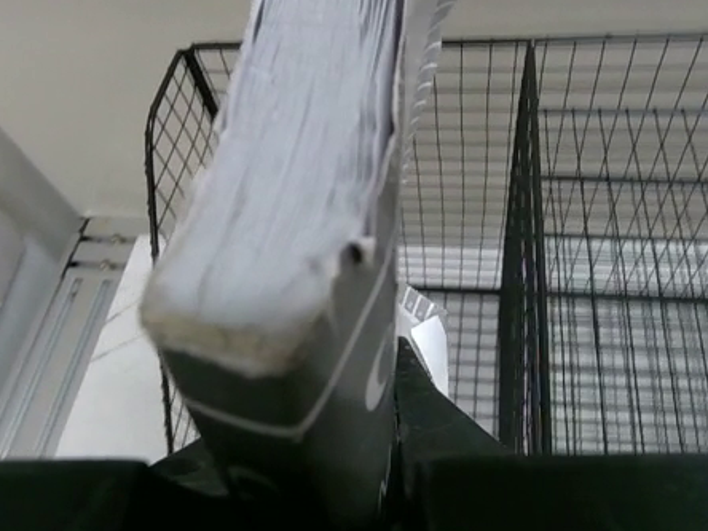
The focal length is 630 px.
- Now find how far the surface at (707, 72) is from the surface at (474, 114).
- Approximately 13.8cm
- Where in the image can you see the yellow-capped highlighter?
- Not in the image
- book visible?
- Yes
